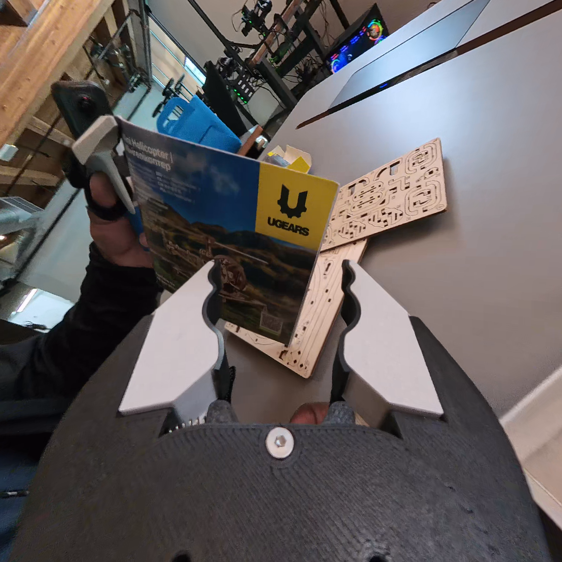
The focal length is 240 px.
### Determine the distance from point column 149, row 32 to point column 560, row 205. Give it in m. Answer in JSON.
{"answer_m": 7.167}

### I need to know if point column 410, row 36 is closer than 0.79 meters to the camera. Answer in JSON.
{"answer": true}

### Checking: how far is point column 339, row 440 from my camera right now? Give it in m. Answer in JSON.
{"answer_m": 0.051}

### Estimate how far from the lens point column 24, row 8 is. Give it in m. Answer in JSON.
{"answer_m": 2.855}

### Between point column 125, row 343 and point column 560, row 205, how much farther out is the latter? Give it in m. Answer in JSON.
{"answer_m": 0.051}

